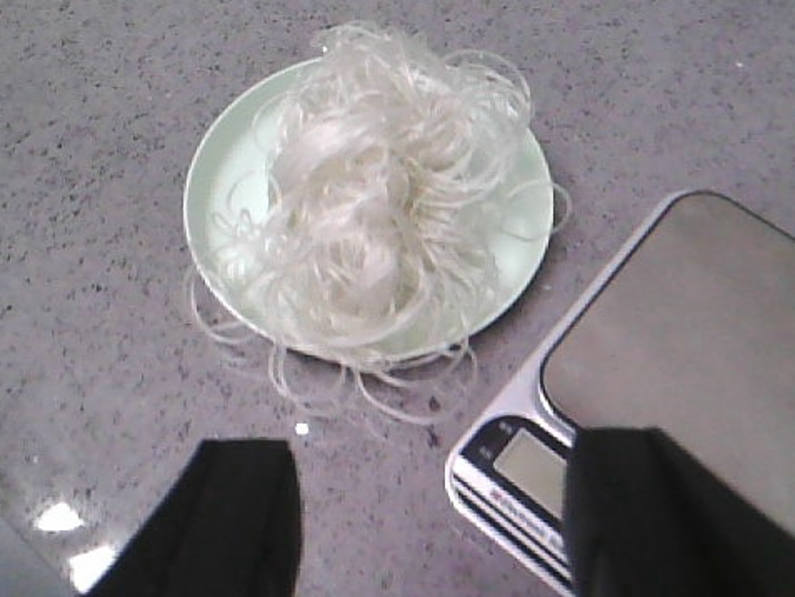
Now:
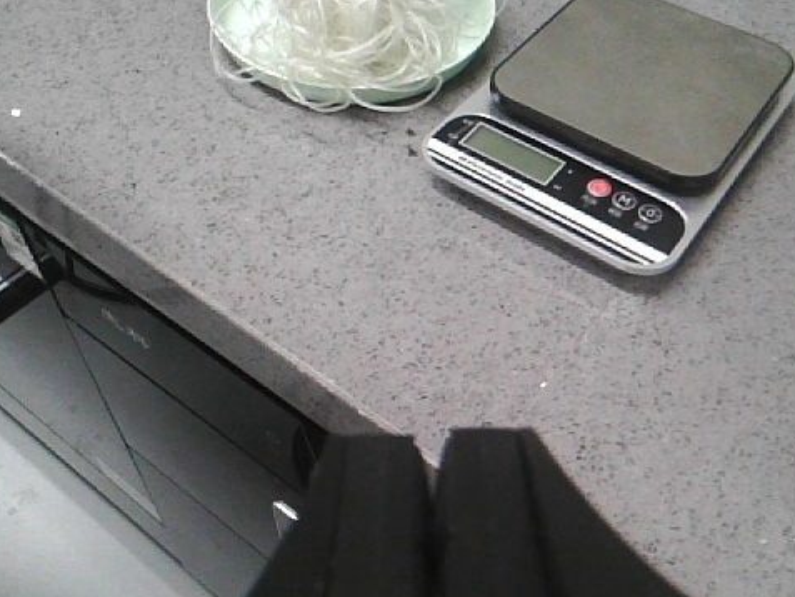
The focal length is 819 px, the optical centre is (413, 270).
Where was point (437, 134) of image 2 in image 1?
[465, 448]
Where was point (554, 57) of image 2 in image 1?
[623, 333]
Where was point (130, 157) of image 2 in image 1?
[85, 443]
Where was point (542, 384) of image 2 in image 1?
out of view
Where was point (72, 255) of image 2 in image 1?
hidden
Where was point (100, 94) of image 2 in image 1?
[51, 329]
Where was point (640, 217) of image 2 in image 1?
out of view
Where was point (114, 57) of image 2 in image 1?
[69, 262]
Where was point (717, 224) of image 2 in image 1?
out of view
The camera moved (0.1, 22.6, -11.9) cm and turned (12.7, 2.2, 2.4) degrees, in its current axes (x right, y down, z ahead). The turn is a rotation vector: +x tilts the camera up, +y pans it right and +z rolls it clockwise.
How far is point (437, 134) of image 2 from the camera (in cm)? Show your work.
Match in image 1: (465, 448)
Lens distortion: small
Without the rotation = (465, 448) rotated by (-12.7, -2.2, -2.4) degrees = (448, 649)
Parallax in y = 649 - 134 = 515 px
Pixels from centre = 649 - 270 = 379 px
Depth = (focal length × move down - pixels from centre × move ahead) / parallax = (819 × 22.6 - 379 × (-11.9)) / 515 = (18509.4 - (-4510.1)) / 515 = 23019.5 / 515 = 44.7 cm
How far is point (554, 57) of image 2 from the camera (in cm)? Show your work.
Match in image 1: (623, 333)
Lens distortion: small
Without the rotation = (623, 333) rotated by (-12.7, -2.2, -2.4) degrees = (604, 512)
Parallax in y = 512 - 57 = 455 px
Pixels from centre = 512 - 270 = 242 px
Depth = (focal length × move down - pixels from centre × move ahead) / parallax = (819 × 22.6 - 242 × (-11.9)) / 455 = (18509.4 - (-2879.8)) / 455 = 21389.2 / 455 = 47.0 cm
